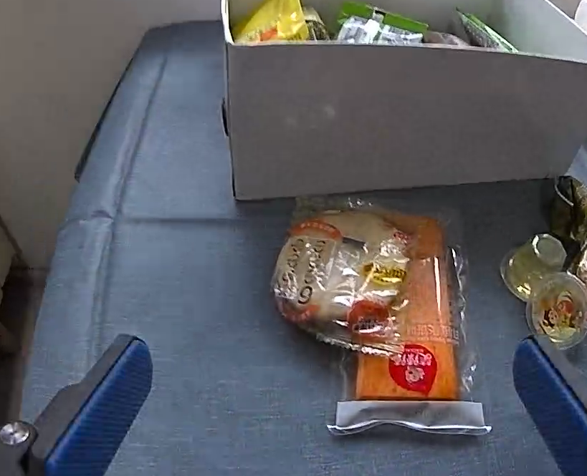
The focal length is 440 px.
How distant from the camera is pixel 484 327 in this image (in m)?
0.248

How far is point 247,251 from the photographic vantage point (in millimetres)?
277

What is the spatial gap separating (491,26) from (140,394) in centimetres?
47.5

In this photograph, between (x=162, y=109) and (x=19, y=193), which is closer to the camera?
(x=162, y=109)

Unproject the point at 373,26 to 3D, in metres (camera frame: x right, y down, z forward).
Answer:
(0.066, -0.183, 0.344)

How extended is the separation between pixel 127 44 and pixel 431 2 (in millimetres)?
362

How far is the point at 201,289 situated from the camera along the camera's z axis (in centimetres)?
25.9

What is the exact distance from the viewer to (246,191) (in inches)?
11.66

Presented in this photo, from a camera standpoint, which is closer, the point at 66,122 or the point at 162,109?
the point at 162,109

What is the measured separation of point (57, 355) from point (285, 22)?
271 millimetres

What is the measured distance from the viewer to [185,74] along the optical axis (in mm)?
397

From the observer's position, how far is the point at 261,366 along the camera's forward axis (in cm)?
23.1

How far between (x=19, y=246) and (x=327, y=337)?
32.61 inches

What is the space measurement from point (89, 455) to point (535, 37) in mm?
439

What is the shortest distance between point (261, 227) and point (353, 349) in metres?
0.105

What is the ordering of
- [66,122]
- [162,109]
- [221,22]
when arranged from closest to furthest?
[162,109] → [221,22] → [66,122]

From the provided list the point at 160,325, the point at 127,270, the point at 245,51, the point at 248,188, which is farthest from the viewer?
the point at 248,188

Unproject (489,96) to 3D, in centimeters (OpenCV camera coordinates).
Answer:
(12.6, -9.1, 25.3)

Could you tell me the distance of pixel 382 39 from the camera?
1.108 feet

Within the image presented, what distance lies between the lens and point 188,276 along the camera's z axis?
0.864 ft

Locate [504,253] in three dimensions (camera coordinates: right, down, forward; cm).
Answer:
(14.7, 1.2, 28.3)

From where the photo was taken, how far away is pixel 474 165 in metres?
0.305

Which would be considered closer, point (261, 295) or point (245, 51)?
point (245, 51)
